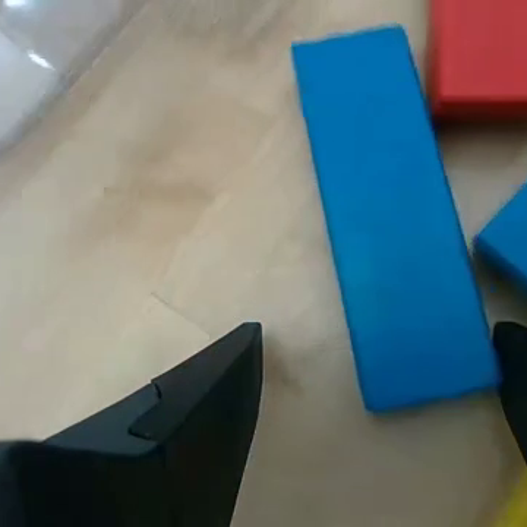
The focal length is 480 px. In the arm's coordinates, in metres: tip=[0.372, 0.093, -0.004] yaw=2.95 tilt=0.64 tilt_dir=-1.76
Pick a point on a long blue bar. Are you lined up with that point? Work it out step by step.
Long blue bar: pixel (393, 294)
Spot straight below the gripper: (374, 351)
Gap right in the image ~ 0.003 m
Gap up in the image ~ 0.011 m
Image right, in the arm's axes = (cos(yaw), sin(yaw)) = (cos(2.95), sin(2.95)) = (-0.982, 0.190)
Image up, in the arm's axes = (-sin(yaw), cos(yaw)) = (-0.190, -0.982)
Move = gap right * image right + gap up * image up = 0.003 * (-0.982, 0.190) + 0.011 * (-0.190, -0.982) = (-0.005, -0.010) m
Goal = tip + move = (0.372, 0.093) + (-0.005, -0.010) = (0.367, 0.083) m
Length of the move = sqrt((-0.005)**2 + (-0.010)**2) = 0.011 m
Lined up (within 0.02 m)? 0.011 < 0.02, so yes
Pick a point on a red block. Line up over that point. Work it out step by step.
Red block: pixel (495, 57)
Spot straight below the gripper: (374, 351)
Gap right in the image ~ 0.028 m
Gap up in the image ~ 0.065 m
Image right, in the arm's axes = (cos(yaw), sin(yaw)) = (cos(2.95), sin(2.95)) = (-0.982, 0.190)
Image up, in the arm's axes = (-sin(yaw), cos(yaw)) = (-0.190, -0.982)
Move = gap right * image right + gap up * image up = 0.028 * (-0.982, 0.190) + 0.065 * (-0.190, -0.982) = (-0.040, -0.059) m
Goal = tip + move = (0.372, 0.093) + (-0.040, -0.059) = (0.332, 0.034) m
Length of the move = sqrt((-0.040)**2 + (-0.059)**2) = 0.071 m
Lined up already (within 0.02 m)? 0.071 >= 0.02, so no
